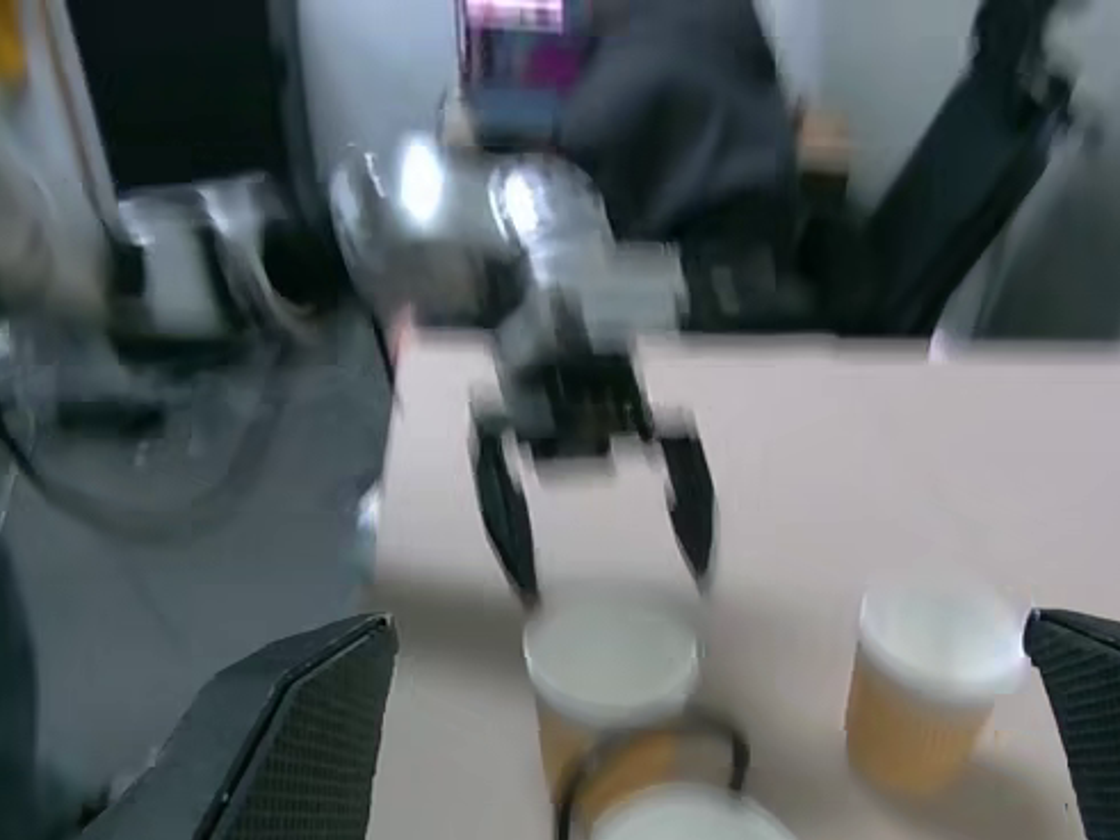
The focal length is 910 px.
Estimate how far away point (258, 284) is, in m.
0.398
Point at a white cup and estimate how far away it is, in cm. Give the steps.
Pixel: (612, 660)
Opposite edges: (539, 716), (694, 690)
Size in pixels = sqrt((694 - 539)^2 + (716 - 690)^2) = 157 px
Real size ≈ 6.3 cm
Distance from the camera = focal length * real size / size in pixels = 910 * 6.3 / 157 = 36.5 cm
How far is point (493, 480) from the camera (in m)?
0.377
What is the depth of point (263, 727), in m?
0.072
